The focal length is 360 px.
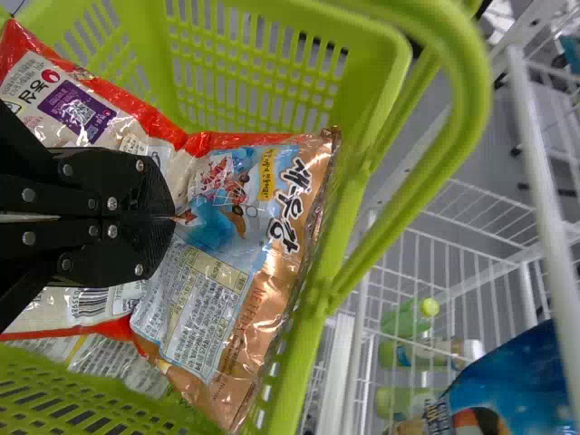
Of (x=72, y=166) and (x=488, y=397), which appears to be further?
(x=488, y=397)

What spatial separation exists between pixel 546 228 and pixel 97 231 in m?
0.221

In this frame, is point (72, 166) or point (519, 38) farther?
point (519, 38)

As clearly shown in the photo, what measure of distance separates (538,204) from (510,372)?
0.165 meters

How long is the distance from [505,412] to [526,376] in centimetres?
3.4

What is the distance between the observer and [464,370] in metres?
0.341

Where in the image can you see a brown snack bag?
(240, 255)

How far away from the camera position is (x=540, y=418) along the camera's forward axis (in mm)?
257

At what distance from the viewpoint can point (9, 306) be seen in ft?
0.324

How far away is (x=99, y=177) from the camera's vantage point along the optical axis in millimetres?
126

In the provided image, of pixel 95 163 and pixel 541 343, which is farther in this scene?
pixel 541 343

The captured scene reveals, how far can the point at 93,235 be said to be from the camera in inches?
4.91

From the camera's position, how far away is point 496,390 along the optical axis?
0.300 metres

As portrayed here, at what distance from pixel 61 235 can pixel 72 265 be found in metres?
0.012

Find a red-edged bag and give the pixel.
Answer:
[81,114]

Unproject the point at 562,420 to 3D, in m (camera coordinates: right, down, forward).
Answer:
(0.184, 0.141, 0.244)

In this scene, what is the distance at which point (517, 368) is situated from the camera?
28.5 cm

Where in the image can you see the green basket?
(395, 72)

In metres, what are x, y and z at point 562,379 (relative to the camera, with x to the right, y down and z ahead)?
(0.189, 0.116, 0.250)

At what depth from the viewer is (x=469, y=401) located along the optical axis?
0.313m
